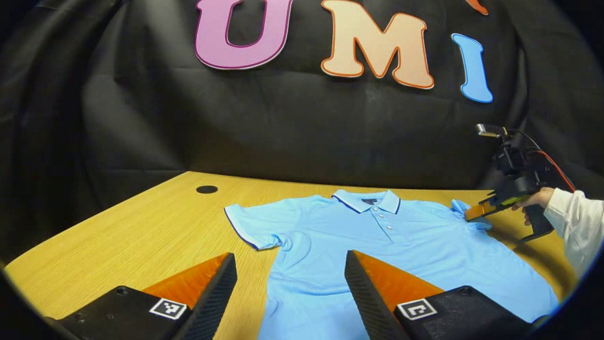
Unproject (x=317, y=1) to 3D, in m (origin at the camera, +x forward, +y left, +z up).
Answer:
(0.447, -0.050, 0.543)

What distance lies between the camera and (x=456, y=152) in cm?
56.0

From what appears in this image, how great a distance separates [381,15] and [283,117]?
0.464 metres

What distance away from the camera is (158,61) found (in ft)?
1.584

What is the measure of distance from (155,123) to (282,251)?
1.851 feet

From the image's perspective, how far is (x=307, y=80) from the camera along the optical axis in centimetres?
52.3

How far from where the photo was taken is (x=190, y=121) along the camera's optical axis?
0.555 metres

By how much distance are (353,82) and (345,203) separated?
1.148ft

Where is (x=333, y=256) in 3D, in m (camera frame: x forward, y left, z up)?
(0.282, -0.044, -0.136)

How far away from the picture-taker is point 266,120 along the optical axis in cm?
55.7

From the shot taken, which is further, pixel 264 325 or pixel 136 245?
pixel 136 245

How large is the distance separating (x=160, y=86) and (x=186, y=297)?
2.184ft

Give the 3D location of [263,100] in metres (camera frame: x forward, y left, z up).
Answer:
(0.542, 0.101, 0.206)

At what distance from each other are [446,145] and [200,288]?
2.291ft

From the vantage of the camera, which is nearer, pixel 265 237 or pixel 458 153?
pixel 265 237

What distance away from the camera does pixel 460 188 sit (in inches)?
23.37

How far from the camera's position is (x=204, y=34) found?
472 millimetres

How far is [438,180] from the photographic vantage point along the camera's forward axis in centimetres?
59.5

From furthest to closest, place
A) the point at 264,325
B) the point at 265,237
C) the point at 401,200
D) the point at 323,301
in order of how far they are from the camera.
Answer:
the point at 401,200, the point at 265,237, the point at 323,301, the point at 264,325

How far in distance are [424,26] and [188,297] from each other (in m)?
0.811

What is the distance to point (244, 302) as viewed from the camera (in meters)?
0.188

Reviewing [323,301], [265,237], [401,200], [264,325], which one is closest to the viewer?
[264,325]

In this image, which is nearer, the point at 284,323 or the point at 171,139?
the point at 284,323
